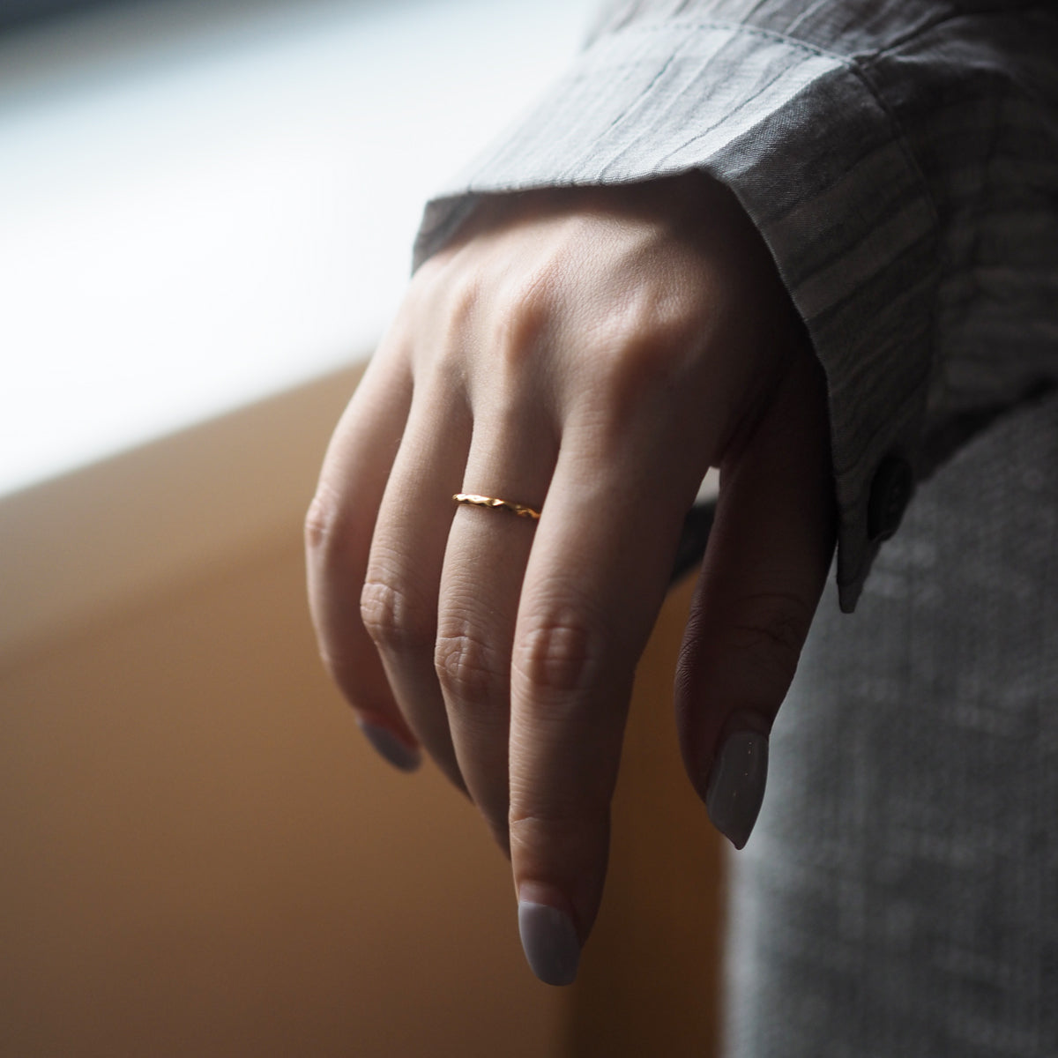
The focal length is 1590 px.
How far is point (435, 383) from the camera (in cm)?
33.7
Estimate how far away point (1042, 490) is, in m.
0.439
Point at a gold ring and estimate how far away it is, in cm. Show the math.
Pixel: (496, 502)
Opposite edges: (454, 495), (539, 514)
Size in the image = sqrt((539 - 454)^2 + (514 - 495)^2) = 87 px
Actual size: about 1.7 cm
Depth = focal length * actual size / size in the image = 1590 * 1.7 / 87 = 31.1 cm
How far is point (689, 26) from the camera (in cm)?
35.8
